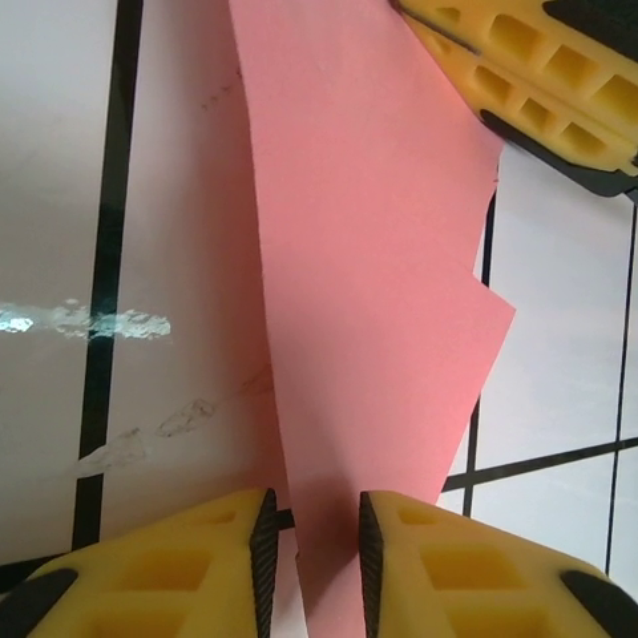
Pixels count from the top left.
**Question:** Measured only along the gripper's pointing direction, how far away from the fingertips is the paper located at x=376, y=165? In cm, please. Number only.
**Answer:** 4.8

**Question:** teleop check: sideways distance from claw to the paper? In cm, please.
**Answer:** 1.2 right

**Question:** From the gripper's perspective, how far above or below its aim is the paper? In cm, please.
**Answer:** 5.2 up

